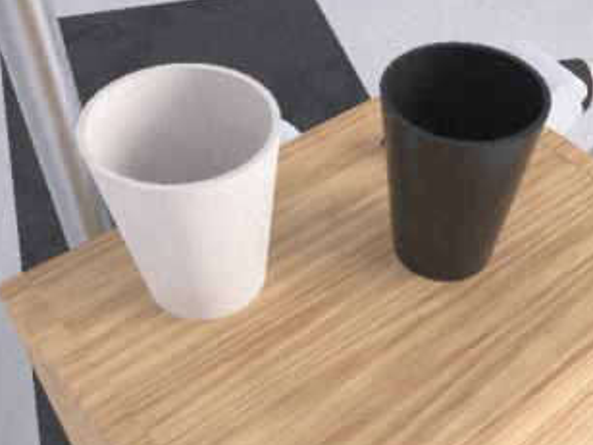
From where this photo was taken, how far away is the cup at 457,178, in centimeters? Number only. 32
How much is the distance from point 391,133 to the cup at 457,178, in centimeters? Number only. 3
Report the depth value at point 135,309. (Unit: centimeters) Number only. 37
